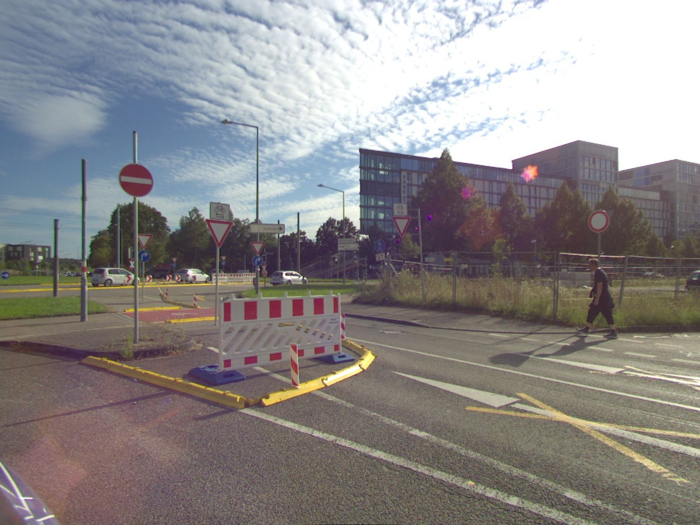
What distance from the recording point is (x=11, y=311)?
14539 mm

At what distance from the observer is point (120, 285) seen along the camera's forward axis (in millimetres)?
35698

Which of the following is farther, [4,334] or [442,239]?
[442,239]

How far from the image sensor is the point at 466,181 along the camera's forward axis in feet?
159

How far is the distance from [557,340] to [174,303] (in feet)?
53.2

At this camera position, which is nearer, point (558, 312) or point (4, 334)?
point (4, 334)

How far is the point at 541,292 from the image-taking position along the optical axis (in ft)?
45.1

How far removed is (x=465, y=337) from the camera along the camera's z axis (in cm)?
968

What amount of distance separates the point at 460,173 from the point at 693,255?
1949 inches

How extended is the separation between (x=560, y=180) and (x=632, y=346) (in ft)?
186

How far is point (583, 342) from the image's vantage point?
896 centimetres

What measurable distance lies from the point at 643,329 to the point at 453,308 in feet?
17.5

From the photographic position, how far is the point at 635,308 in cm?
1185

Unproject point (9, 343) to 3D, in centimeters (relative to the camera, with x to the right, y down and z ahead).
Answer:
(-653, 151, 851)

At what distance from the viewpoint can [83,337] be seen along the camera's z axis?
27.8 feet

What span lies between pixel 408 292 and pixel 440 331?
6655mm

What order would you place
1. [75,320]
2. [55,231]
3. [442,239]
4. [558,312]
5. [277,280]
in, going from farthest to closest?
[442,239]
[277,280]
[55,231]
[75,320]
[558,312]

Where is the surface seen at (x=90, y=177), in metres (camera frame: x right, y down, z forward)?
(-4.39, -1.40, 7.49)

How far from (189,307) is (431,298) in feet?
32.1

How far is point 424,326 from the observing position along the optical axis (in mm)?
11837

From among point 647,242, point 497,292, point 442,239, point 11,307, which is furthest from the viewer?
point 647,242

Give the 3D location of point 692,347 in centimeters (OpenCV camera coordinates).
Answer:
(689, 166, 865)

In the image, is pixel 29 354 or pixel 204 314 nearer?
pixel 29 354
